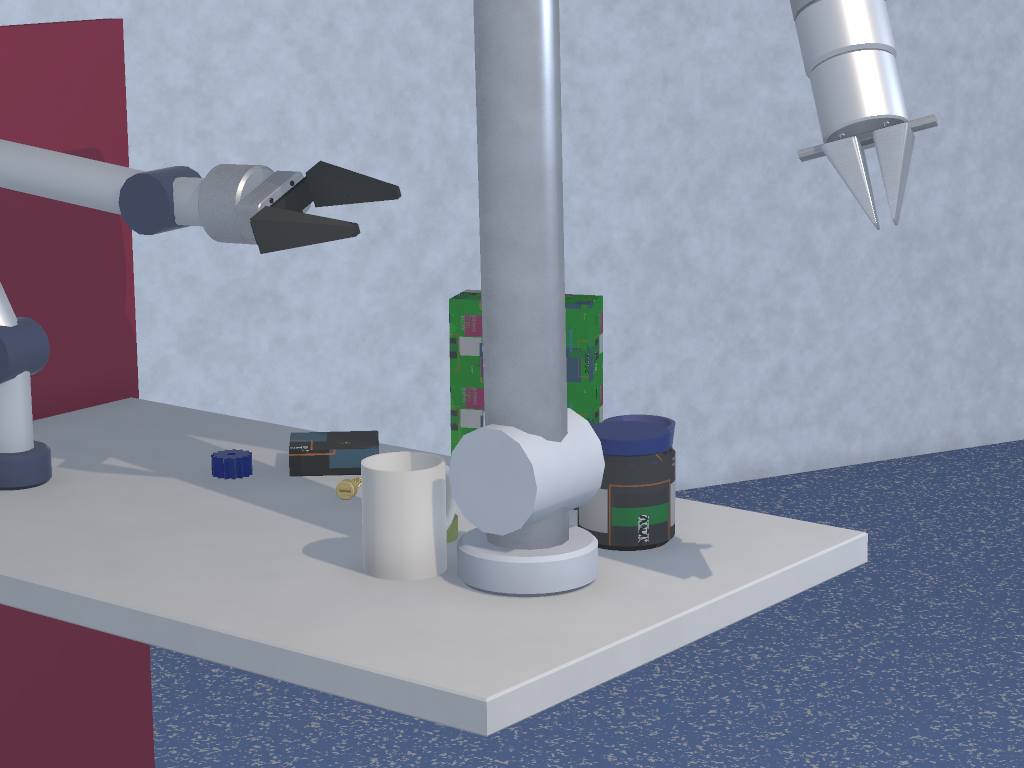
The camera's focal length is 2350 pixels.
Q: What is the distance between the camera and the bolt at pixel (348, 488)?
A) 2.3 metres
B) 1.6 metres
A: A
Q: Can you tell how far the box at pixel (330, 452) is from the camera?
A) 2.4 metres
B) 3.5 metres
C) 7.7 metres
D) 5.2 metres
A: A
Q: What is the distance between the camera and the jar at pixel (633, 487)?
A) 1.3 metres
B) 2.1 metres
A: B
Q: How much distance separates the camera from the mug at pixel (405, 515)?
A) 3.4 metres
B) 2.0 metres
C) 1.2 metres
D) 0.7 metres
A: B
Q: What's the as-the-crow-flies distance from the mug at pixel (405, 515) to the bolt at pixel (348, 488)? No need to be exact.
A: 0.3 metres
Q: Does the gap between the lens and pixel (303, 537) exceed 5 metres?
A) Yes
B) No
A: B
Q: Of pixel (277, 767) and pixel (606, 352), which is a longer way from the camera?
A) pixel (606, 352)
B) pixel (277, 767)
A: A
